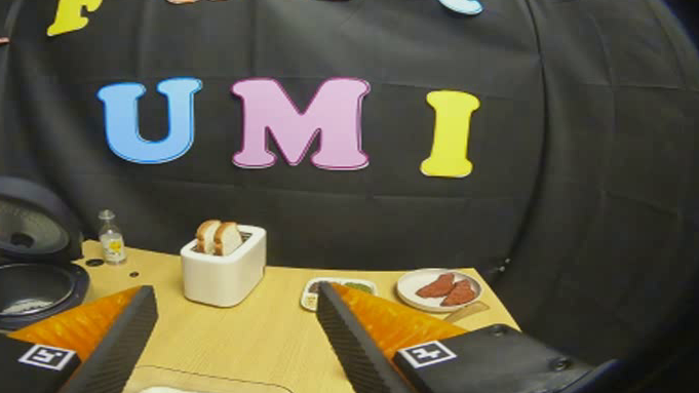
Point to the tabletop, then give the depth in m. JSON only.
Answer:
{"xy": [234, 332], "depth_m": 0.495}

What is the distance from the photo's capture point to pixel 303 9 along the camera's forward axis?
636 millimetres

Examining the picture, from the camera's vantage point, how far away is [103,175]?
68.2 centimetres

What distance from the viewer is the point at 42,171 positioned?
616 millimetres

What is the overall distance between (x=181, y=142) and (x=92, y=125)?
30.1cm

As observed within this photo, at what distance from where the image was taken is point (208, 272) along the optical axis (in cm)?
50.4

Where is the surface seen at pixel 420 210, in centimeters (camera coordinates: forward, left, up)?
(83.3, -20.0, -4.5)

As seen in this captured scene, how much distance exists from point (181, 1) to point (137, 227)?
762 millimetres

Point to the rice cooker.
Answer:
(18, 293)

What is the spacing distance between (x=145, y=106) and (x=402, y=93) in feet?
2.20

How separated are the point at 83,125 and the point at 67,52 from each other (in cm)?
29.4

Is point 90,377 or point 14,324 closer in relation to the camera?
point 90,377

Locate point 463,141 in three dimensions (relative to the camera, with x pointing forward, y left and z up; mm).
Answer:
(791, -330, 159)

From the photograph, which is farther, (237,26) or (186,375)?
(237,26)

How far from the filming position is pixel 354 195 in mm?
796

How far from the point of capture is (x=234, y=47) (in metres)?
0.64

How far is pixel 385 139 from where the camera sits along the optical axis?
2.503 feet

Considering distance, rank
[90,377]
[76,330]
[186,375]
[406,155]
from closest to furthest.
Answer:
1. [90,377]
2. [76,330]
3. [186,375]
4. [406,155]

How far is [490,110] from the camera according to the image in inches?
30.68
